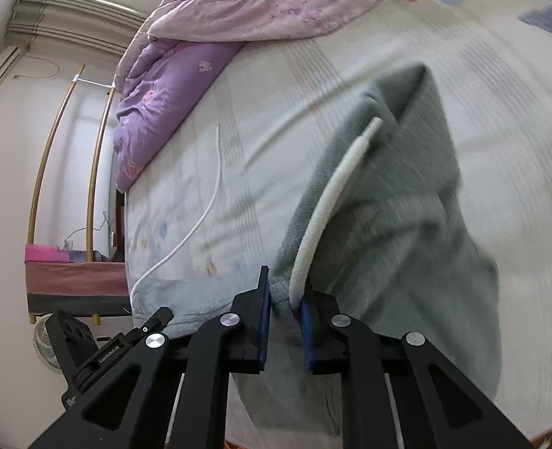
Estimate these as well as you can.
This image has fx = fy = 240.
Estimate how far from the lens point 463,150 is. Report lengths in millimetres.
Around 221 mm.
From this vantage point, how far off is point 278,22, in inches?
I'd say 14.6 in.
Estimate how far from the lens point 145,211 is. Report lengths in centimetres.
73.8 cm from the camera.
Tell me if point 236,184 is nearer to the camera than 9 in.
no
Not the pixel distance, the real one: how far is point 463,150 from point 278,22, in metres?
Straight line: 0.429 m.
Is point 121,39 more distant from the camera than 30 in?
yes
